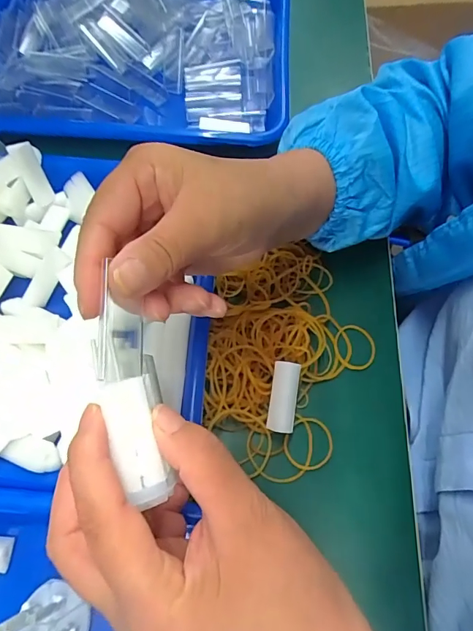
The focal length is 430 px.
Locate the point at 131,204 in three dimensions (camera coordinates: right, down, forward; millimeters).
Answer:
(-49, -52, 197)

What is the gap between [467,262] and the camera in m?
0.27

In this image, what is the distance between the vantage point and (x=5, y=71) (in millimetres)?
404

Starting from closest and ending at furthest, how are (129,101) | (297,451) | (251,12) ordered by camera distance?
(297,451)
(129,101)
(251,12)

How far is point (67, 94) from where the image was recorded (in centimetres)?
39.6

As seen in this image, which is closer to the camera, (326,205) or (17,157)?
(326,205)

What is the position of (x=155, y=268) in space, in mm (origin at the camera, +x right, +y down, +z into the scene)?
(-35, -20, 184)

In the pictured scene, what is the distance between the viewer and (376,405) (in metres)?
0.31

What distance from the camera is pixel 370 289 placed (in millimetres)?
343

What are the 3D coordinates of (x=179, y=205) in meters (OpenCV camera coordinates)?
(-0.026, -0.051, 0.197)

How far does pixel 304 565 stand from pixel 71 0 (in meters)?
0.55

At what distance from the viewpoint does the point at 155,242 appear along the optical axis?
185mm

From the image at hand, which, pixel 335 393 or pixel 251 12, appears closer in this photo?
pixel 335 393

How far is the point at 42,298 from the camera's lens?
31.6 cm

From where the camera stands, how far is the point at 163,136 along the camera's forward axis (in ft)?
1.22

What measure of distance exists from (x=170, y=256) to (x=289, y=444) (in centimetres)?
16.5

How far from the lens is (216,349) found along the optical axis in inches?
11.43

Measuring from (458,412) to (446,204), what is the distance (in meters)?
0.17

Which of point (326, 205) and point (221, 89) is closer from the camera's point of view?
point (326, 205)

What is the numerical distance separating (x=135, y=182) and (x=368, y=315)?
0.21m

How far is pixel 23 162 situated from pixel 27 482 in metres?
0.23

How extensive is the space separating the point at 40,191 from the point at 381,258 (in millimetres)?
276

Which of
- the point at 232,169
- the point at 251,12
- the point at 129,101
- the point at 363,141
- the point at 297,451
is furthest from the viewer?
the point at 251,12
